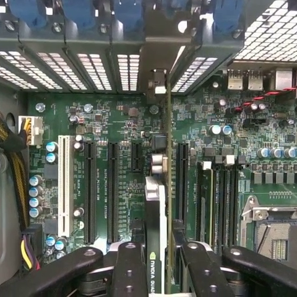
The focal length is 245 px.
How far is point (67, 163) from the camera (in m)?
0.207
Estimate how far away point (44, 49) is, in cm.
11.8
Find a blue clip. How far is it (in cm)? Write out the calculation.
Location: (79, 13)
Edges: (65, 15), (95, 15)
Span in the image = 95 − 65 = 30 px
Physical span ≈ 1.2 cm
Distance from the camera = focal length × physical span ÷ span in the image = 245 × 1.2 ÷ 30 = 9.8 cm
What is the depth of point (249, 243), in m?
0.227
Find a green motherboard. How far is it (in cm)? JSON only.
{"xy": [129, 124], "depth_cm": 22.0}
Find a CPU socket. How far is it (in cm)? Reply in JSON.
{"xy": [277, 232], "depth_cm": 22.8}
